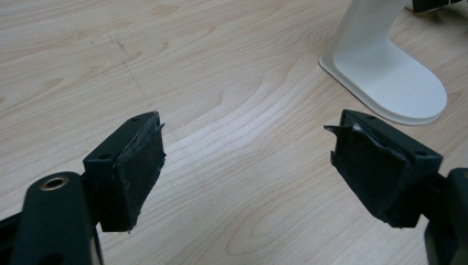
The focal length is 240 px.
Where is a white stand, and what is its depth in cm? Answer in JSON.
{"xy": [391, 82], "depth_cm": 26.1}
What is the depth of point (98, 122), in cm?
21.6
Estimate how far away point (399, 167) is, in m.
0.07
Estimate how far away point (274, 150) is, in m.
0.22
